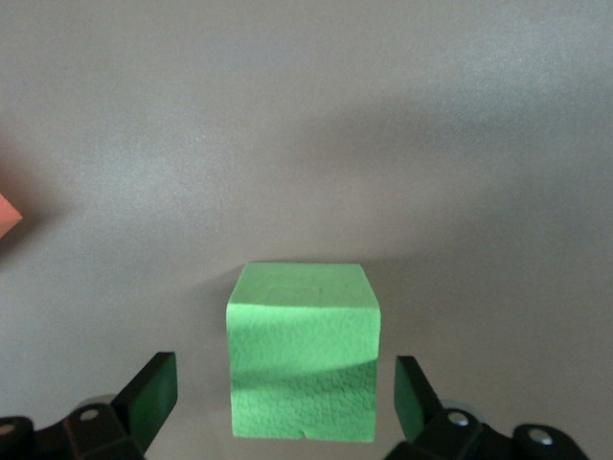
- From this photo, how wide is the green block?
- 5.9 centimetres
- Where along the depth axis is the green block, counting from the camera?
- 14.6 centimetres
